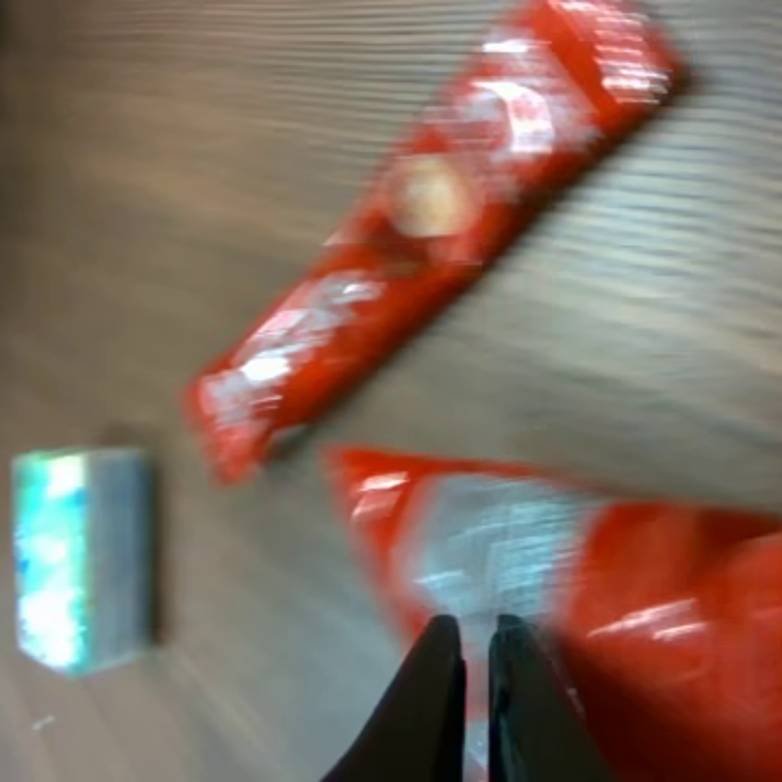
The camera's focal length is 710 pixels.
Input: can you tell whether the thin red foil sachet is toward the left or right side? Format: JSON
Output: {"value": "right"}
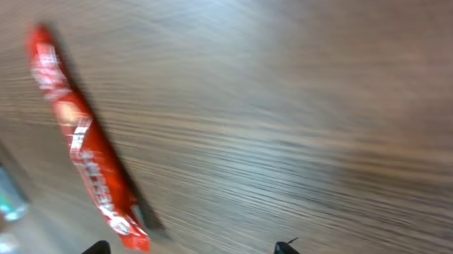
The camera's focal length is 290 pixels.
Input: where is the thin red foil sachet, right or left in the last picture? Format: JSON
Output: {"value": "left"}
